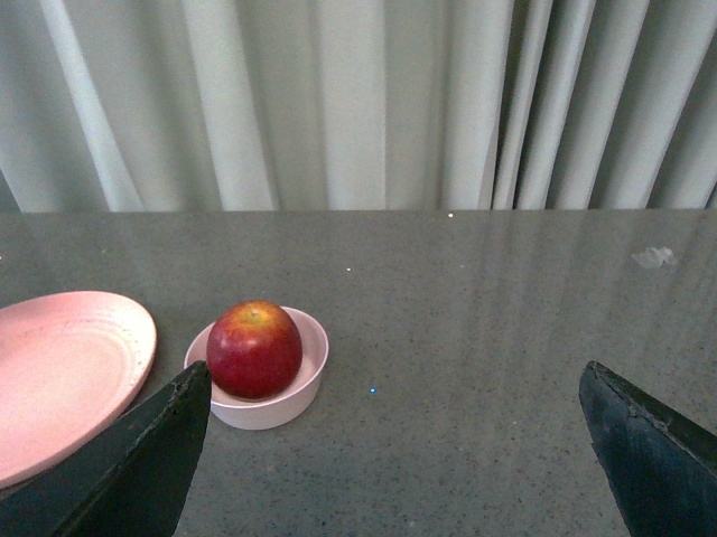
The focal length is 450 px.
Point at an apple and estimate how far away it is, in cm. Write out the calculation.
Pixel: (254, 355)
Edges: (206, 349), (301, 349)
Span in pixels = 301 - 206 = 95 px
True span: about 7.6 cm
Depth = focal length * true span / span in pixels = 450 * 7.6 / 95 = 36.0 cm
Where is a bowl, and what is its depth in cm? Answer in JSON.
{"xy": [248, 414], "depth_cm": 34.4}
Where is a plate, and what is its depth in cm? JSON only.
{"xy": [75, 349], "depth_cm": 43.9}
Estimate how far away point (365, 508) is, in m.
0.310
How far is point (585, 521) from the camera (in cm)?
29.9
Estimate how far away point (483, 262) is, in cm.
58.3
